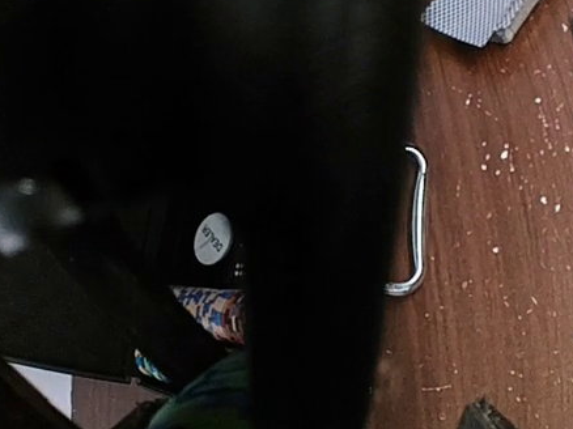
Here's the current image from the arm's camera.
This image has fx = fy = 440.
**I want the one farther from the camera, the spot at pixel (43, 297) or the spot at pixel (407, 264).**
the spot at pixel (43, 297)

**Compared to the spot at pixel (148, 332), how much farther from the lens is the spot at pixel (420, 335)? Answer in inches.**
6.6 in

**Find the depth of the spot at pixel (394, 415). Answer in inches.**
9.7 in

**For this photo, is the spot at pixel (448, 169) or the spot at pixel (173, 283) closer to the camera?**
the spot at pixel (448, 169)

